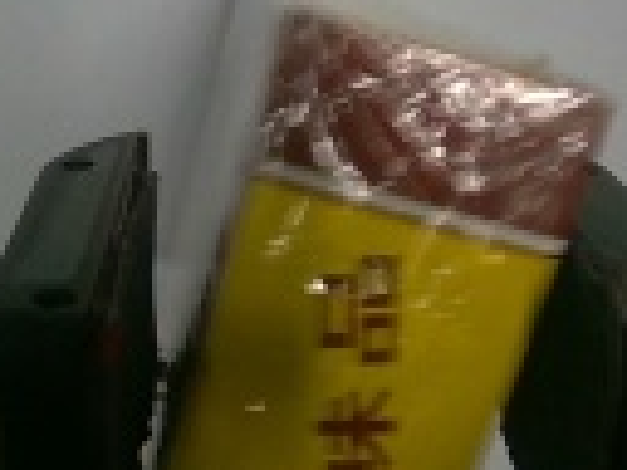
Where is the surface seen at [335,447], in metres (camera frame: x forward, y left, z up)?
(0.085, -0.002, -0.017)

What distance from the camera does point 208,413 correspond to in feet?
0.28

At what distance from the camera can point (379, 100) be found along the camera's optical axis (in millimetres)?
79

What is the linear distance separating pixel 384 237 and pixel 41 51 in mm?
122

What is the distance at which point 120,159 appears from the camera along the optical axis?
103 mm

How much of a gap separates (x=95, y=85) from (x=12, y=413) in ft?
0.39

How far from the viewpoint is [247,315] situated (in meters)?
0.08

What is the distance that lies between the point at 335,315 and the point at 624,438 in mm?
23

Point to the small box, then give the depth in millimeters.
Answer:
[360,389], 84 millimeters

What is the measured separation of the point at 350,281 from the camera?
8.2 centimetres

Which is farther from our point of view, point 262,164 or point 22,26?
point 22,26

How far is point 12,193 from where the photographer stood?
0.19m

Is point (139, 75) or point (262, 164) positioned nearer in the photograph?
point (262, 164)

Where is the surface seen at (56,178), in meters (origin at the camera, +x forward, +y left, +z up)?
(0.097, 0.024, 0.005)

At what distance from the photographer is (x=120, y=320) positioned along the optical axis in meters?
0.08

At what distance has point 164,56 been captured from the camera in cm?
18.7
